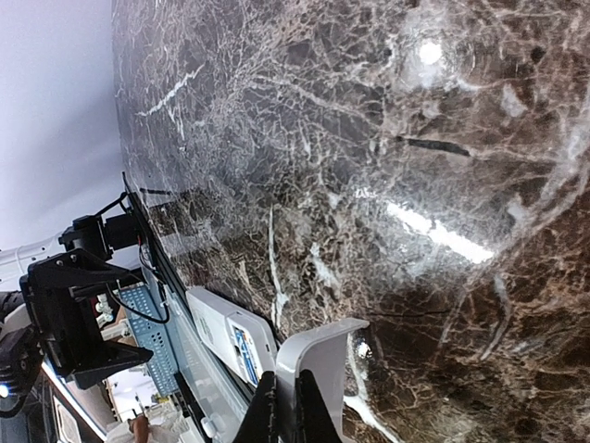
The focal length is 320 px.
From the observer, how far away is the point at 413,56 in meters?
0.07

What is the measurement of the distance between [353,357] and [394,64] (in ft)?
0.35

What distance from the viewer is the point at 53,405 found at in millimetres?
2486

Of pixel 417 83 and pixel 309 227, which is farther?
pixel 309 227

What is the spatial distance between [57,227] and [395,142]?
79.4 centimetres

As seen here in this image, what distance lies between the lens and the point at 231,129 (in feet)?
0.51

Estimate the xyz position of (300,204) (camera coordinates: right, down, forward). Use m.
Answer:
(0.002, -0.007, 0.123)

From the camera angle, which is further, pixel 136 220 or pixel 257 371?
pixel 136 220

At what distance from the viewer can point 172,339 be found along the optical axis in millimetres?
649

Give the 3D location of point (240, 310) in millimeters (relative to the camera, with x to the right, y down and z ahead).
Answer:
(-36, 58, 200)

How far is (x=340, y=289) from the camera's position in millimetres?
116

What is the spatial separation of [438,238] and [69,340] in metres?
0.30

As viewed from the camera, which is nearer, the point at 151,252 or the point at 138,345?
the point at 151,252

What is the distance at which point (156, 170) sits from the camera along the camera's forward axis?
32.4cm

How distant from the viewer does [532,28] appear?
42mm

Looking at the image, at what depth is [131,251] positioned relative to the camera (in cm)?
70.4

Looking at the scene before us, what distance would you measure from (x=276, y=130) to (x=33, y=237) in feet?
2.53

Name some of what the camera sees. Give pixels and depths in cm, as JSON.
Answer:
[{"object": "cover", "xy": [318, 360], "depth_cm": 9.8}]
